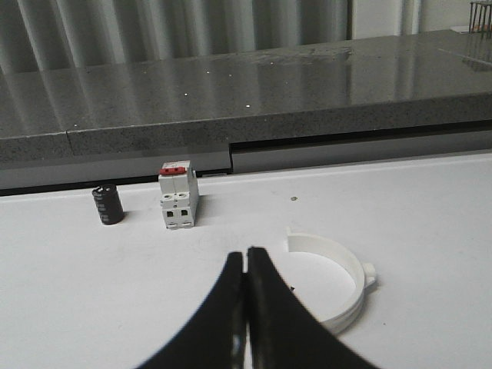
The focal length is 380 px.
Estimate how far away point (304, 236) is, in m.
0.399
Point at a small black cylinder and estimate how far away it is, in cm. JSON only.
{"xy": [108, 204], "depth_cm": 48.2}
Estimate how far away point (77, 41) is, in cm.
100.7
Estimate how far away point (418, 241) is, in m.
0.405
